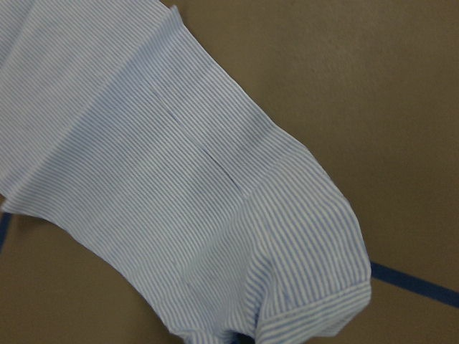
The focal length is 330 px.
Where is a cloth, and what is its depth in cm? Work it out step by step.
Position in the image: (134, 146)
Endpoints: (85, 245), (247, 95)
Size in pixels = √((247 − 85)² + (245 − 95)²) = 221 px
Physical size ≈ 17.2 cm
Distance from the camera = focal length × physical size / size in pixels = 330 × 17.2 / 221 = 25.7 cm
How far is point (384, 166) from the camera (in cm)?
24.4
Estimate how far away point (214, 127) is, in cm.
25.4
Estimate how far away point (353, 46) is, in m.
0.258
